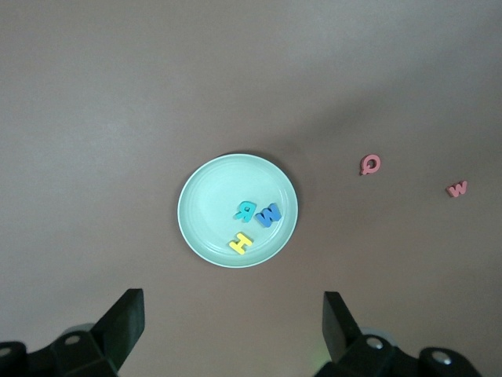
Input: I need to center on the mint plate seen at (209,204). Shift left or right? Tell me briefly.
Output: From what I can see, left.
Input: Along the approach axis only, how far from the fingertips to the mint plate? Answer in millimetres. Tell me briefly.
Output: Estimated 355 mm.
